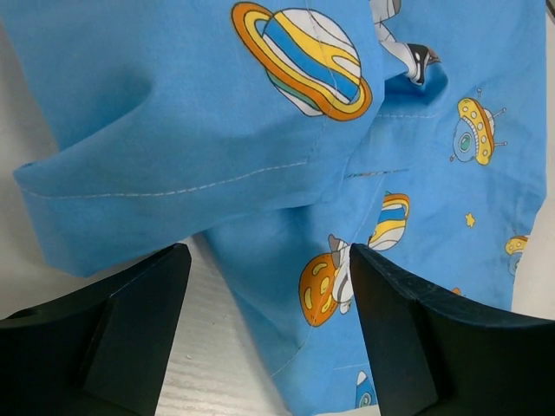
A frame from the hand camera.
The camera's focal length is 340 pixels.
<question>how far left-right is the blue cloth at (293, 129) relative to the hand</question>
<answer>1.1 cm to the right</answer>
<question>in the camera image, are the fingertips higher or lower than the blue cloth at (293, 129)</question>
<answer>lower</answer>
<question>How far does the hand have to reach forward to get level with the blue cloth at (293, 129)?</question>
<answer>1.5 cm</answer>
